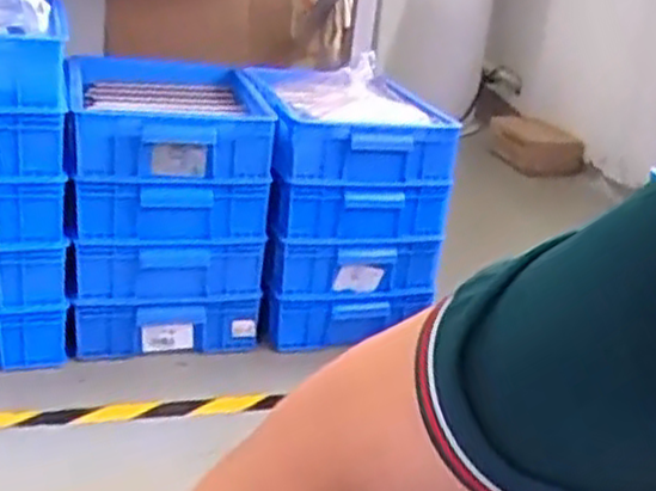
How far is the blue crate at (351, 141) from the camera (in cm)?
167.4
